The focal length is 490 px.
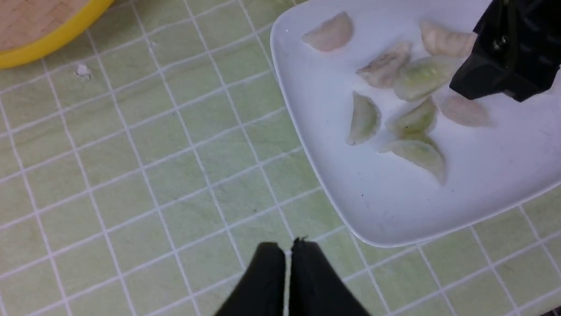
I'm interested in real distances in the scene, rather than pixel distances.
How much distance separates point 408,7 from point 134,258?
334 millimetres

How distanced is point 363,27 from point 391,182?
147 millimetres

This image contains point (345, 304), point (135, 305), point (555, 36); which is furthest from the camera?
point (135, 305)

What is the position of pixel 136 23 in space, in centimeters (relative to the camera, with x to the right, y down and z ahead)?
(-13.6, -12.7, 46.3)

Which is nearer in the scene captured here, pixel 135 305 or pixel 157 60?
pixel 135 305

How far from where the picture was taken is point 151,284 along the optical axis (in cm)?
40.5

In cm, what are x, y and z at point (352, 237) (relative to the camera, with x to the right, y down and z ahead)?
(6.1, 6.7, 41.5)

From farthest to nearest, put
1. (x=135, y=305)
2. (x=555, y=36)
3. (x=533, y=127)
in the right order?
(x=533, y=127)
(x=135, y=305)
(x=555, y=36)

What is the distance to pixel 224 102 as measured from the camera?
0.44m

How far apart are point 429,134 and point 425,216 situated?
73 millimetres

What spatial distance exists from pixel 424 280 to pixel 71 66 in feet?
1.20

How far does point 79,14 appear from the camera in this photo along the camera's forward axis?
37.9cm

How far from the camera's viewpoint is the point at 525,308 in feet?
1.33

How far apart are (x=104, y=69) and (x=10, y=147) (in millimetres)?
107

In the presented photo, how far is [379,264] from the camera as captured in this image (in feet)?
1.35

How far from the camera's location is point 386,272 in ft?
1.34

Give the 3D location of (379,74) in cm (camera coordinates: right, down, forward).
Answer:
(8.5, -7.1, 41.9)

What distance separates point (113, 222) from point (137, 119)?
0.09 metres

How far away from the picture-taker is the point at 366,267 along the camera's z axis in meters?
0.41

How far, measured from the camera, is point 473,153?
42.9 centimetres

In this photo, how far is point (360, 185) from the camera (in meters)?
0.42

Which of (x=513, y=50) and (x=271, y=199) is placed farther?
(x=271, y=199)
